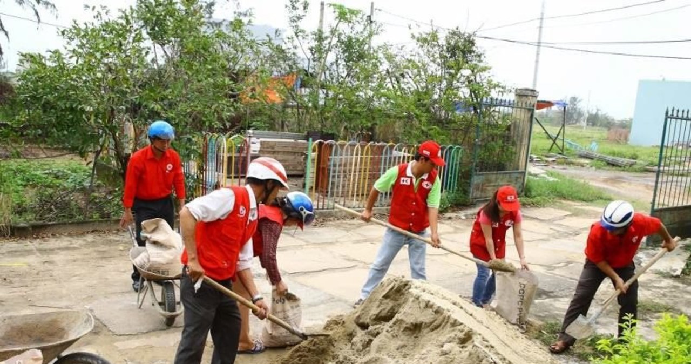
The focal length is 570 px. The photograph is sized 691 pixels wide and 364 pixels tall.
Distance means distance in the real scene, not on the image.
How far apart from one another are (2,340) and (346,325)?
2.17 m

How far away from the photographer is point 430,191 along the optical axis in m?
5.45

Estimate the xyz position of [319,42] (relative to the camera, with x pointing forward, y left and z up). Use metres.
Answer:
(13.70, 0.62, 3.34)

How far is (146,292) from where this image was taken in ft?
16.6

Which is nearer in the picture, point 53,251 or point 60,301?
point 60,301

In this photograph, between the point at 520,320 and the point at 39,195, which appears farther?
the point at 39,195

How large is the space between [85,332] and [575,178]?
19067 mm

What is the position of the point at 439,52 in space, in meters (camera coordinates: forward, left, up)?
(12.02, -1.97, 2.74)

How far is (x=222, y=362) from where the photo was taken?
12.1 feet

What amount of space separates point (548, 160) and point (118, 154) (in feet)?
72.0

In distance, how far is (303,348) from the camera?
13.7 ft

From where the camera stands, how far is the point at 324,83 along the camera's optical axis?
44.8ft

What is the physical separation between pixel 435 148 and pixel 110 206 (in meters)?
5.02

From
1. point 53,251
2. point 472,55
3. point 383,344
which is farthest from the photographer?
point 472,55

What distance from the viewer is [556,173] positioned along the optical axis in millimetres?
19516

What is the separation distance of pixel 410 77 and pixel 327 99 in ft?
7.52

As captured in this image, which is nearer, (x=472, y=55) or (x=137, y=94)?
(x=137, y=94)

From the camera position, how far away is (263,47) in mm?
13062

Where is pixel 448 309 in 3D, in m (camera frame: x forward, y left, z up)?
(3.43, -0.62, -0.77)

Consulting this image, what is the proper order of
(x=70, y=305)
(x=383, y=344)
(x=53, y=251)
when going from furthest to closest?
(x=53, y=251) > (x=70, y=305) > (x=383, y=344)

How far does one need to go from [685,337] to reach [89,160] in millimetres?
8388

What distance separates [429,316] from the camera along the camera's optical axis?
3.47 metres

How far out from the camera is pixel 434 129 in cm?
1154
